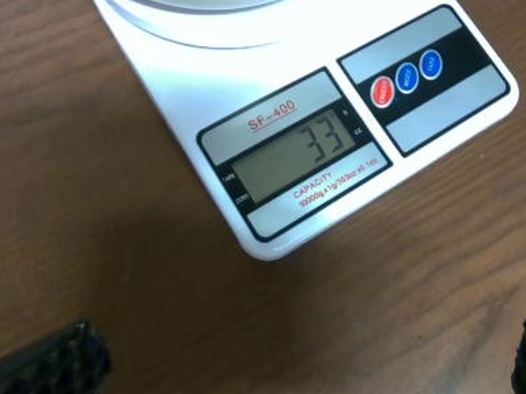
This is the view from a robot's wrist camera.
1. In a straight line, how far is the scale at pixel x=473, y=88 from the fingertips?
15.8 cm
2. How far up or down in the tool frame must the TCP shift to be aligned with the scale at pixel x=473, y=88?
2.7 cm up
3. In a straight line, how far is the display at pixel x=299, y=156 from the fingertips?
10.6 cm
